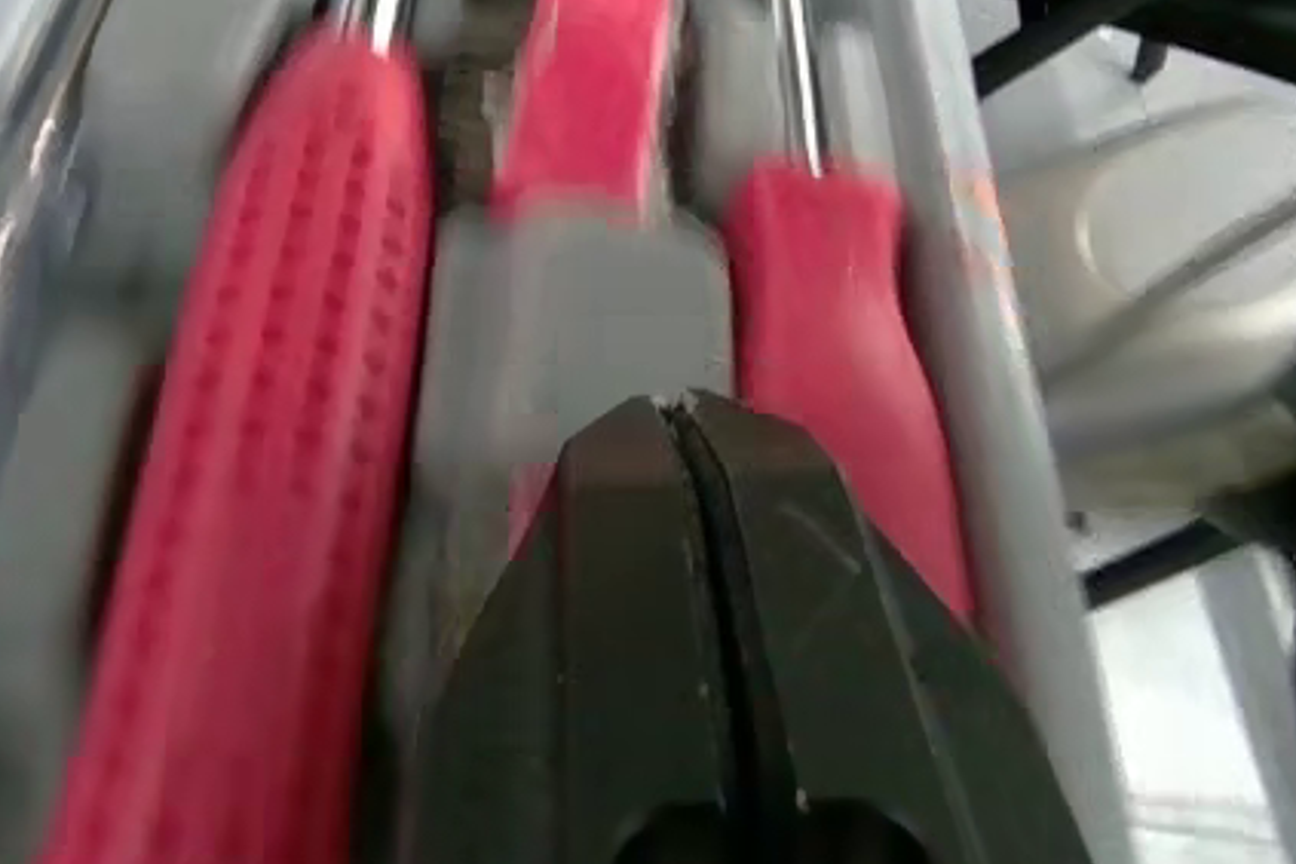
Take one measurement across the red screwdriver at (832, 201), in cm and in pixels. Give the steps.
Actual size: about 1.9 cm
Opposite edges: (723, 222), (892, 190)
Size in pixels = sqrt((892 - 723)^2 + (222 - 190)^2) = 172 px
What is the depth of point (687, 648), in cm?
6.4
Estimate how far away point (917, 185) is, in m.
0.145
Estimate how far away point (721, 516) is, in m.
0.073
